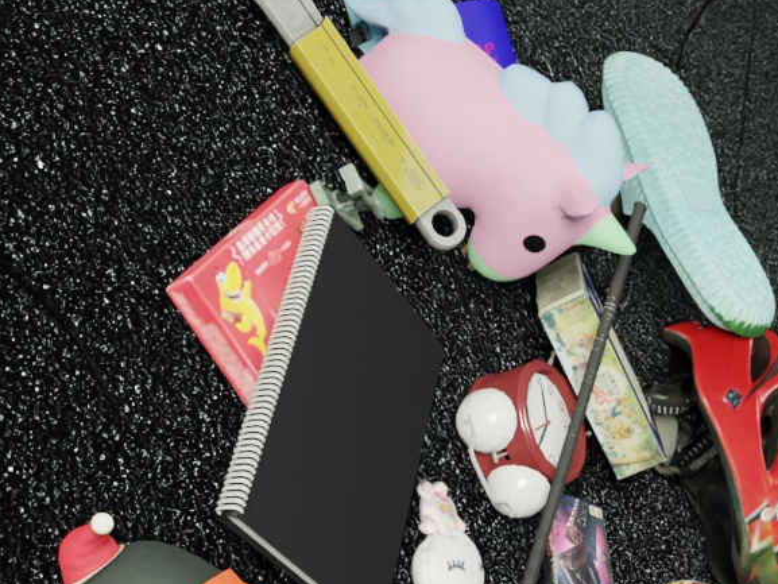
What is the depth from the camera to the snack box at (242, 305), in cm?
71.6
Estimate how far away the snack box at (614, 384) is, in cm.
95.4
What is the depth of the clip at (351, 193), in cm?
77.3
